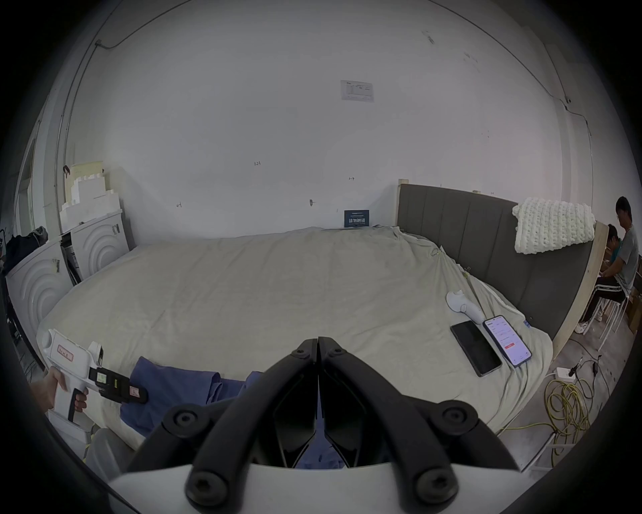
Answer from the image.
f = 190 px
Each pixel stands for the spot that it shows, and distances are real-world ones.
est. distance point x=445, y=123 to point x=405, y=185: 74.2 centimeters
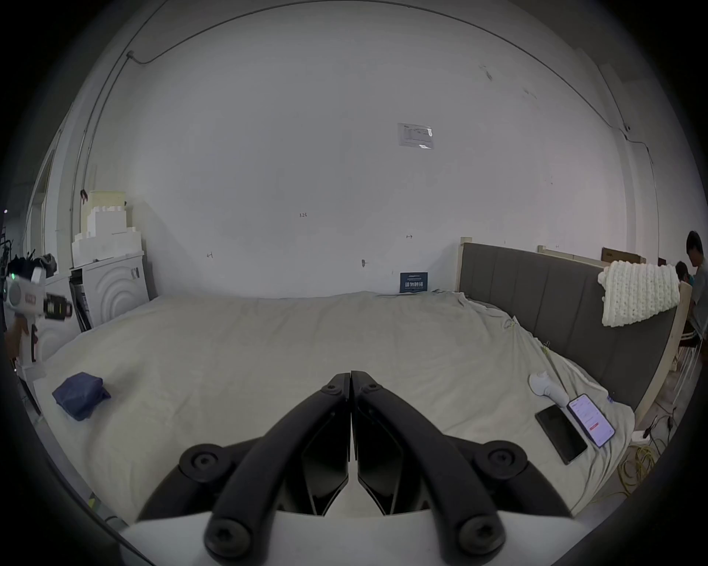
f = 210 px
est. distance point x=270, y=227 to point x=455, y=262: 115.0 centimeters
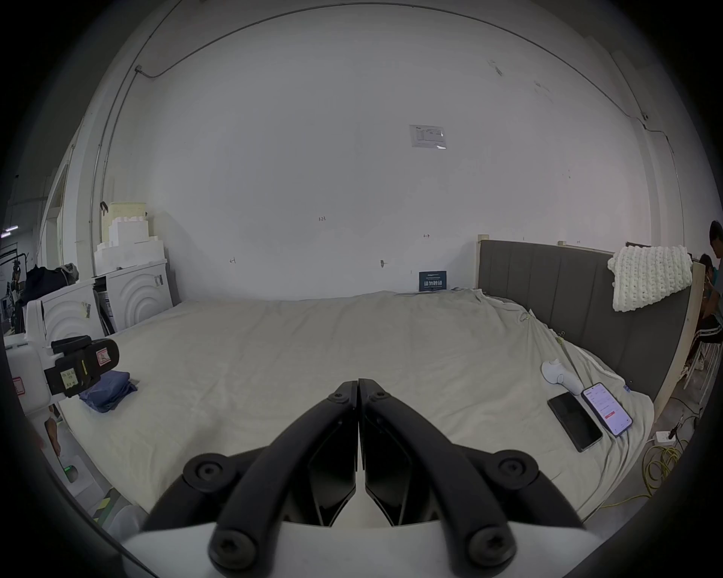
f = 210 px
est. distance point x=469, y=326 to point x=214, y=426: 79.3 centimeters
